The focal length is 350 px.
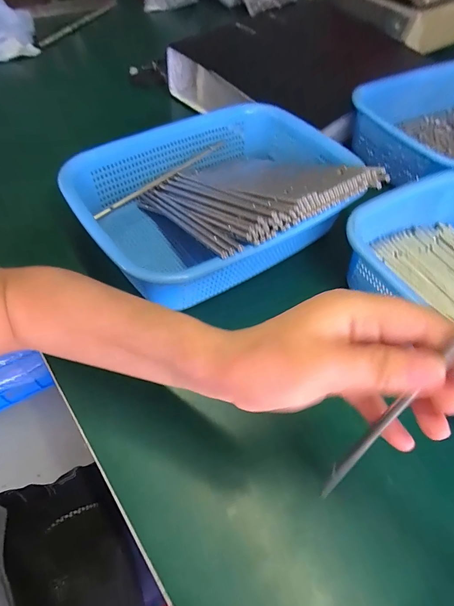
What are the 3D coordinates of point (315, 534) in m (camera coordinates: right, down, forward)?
(0.074, 0.195, 0.279)

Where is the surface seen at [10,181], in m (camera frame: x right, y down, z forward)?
(-0.486, -0.267, 0.804)

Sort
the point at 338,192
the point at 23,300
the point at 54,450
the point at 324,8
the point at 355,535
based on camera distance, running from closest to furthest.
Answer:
1. the point at 23,300
2. the point at 355,535
3. the point at 338,192
4. the point at 324,8
5. the point at 54,450

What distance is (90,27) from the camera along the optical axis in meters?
0.762

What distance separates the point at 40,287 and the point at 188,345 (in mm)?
128

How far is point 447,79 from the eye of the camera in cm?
53.9

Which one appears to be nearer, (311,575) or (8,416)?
(311,575)

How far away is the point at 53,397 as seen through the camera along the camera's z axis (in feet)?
3.295

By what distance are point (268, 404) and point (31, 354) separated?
34.87 inches

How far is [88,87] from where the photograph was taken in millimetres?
691

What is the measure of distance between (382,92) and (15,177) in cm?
74.9

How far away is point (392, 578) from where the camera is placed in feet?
0.822

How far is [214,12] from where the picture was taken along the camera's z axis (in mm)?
871

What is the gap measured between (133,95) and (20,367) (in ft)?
2.217

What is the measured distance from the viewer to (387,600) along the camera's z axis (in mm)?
245

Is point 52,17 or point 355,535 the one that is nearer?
point 355,535

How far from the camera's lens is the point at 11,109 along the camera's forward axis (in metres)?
0.689

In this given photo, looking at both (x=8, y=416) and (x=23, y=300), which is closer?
(x=23, y=300)

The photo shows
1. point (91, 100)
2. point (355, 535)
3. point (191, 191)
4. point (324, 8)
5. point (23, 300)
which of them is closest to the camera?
point (23, 300)

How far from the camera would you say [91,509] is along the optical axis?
0.355m

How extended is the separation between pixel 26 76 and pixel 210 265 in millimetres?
614

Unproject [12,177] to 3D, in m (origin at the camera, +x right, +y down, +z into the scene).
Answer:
(-0.478, -0.274, 0.797)

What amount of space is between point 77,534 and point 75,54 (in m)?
0.768
